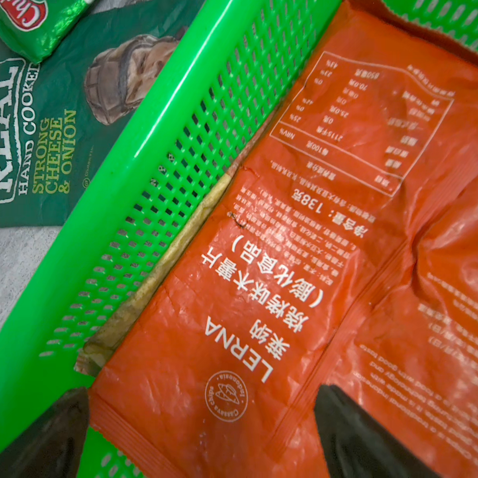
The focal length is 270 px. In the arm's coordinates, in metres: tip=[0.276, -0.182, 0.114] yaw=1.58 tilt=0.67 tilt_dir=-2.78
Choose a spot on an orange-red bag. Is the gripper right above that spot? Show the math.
Orange-red bag: at (340, 231)
Where the gripper would land: (230, 354)
Error right in the picture ≈ 0.062 m
Error up in the picture ≈ 0.062 m
Picture right, in the arm's axes = (cos(yaw), sin(yaw)) = (cos(1.58), sin(1.58)) = (-0.009, 1.000)
Picture up, in the arm's axes = (-sin(yaw), cos(yaw)) = (-1.000, -0.009)
Move = error right × picture right + error up × picture up = 0.062 × (-0.009, 1.000) + 0.062 × (-1.000, -0.009) = (-0.063, 0.061) m
New position = tip + move = (0.276, -0.182) + (-0.063, 0.061) = (0.213, -0.121) m
Length of the move = √((-0.063)² + 0.061²) = 0.088 m
Lined up (within 0.02 m)? 0.088 ≥ 0.02, so no
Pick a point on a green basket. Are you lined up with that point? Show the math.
Green basket: at (234, 68)
Where the gripper would land: (230, 354)
Error right in the picture ≈ 0.011 m
Error up in the picture ≈ 0.135 m
Picture right, in the arm's axes = (cos(yaw), sin(yaw)) = (cos(1.58), sin(1.58)) = (-0.009, 1.000)
Picture up, in the arm's axes = (-sin(yaw), cos(yaw)) = (-1.000, -0.009)
Move = error right × picture right + error up × picture up = 0.011 × (-0.009, 1.000) + 0.135 × (-1.000, -0.009) = (-0.135, 0.010) m
New position = tip + move = (0.276, -0.182) + (-0.135, 0.010) = (0.141, -0.172) m
Length of the move = √((-0.135)² + 0.010²) = 0.135 m
Lined up (within 0.02 m)? 0.135 ≥ 0.02, so no
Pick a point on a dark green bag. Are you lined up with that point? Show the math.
Dark green bag: at (53, 110)
Where the gripper would land: (230, 354)
Error right in the picture ≈ -0.163 m
Error up in the picture ≈ 0.187 m
Picture right, in the arm's axes = (cos(yaw), sin(yaw)) = (cos(1.58), sin(1.58)) = (-0.009, 1.000)
Picture up, in the arm's axes = (-sin(yaw), cos(yaw)) = (-1.000, -0.009)
Move = error right × picture right + error up × picture up = -0.163 × (-0.009, 1.000) + 0.187 × (-1.000, -0.009) = (-0.186, -0.165) m
New position = tip + move = (0.276, -0.182) + (-0.186, -0.165) = (0.090, -0.347) m
Length of the move = √((-0.186)² + (-0.165)²) = 0.249 m
Lined up (within 0.02 m)? 0.249 ≥ 0.02, so no
